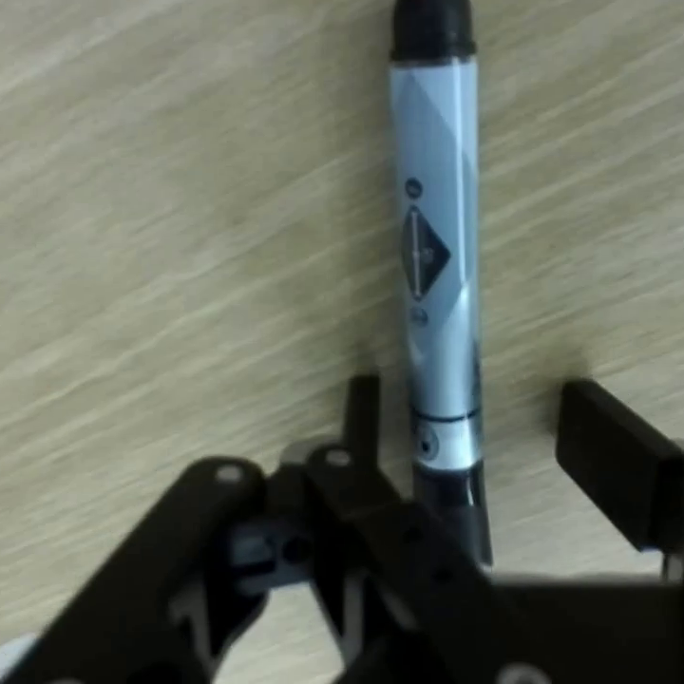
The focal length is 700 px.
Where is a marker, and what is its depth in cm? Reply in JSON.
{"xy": [434, 67], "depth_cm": 12.3}
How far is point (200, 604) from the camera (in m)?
0.097
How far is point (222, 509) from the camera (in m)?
0.108
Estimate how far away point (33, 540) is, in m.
0.191
